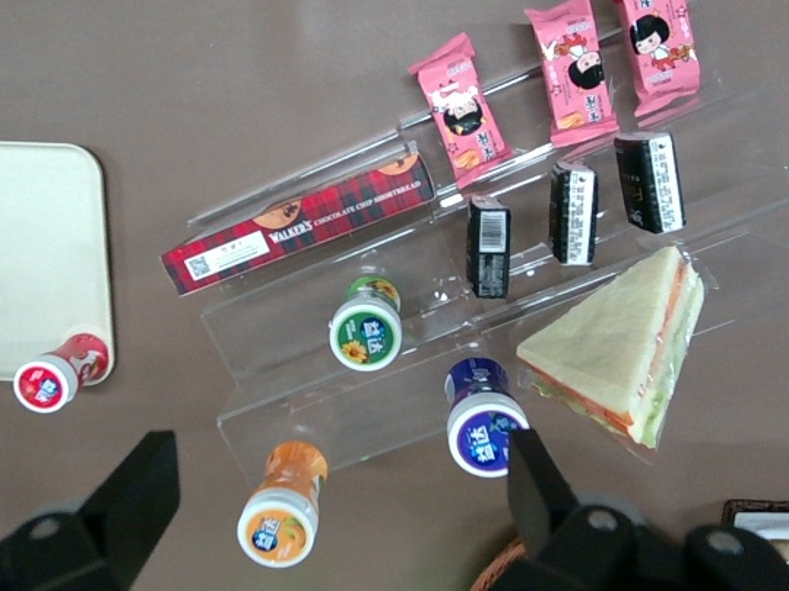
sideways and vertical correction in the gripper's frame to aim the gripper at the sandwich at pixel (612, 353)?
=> Aligning the claw with the sandwich at pixel (612, 353) in the end effector's frame takes 15.9 cm to the right and 4.7 cm down.
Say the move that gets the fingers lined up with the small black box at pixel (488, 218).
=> It needs 8.8 cm to the right and 3.6 cm up.
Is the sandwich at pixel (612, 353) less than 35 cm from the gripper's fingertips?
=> yes
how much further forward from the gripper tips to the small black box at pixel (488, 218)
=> 28.2 cm along the approach axis.
